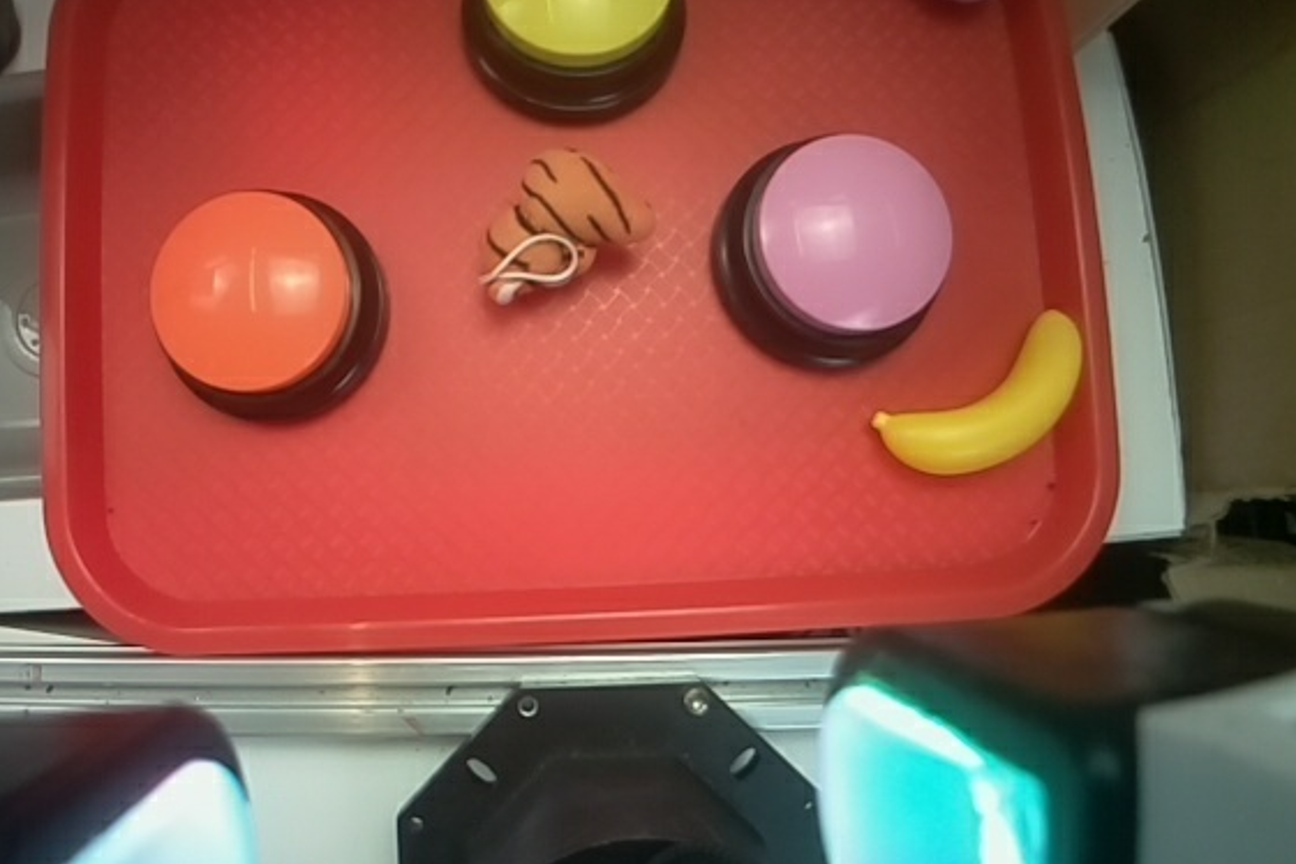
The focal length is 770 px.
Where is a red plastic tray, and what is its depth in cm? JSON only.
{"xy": [537, 541], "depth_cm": 29.0}
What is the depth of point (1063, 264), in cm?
29.4
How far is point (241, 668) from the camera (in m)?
0.28
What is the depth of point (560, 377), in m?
0.29
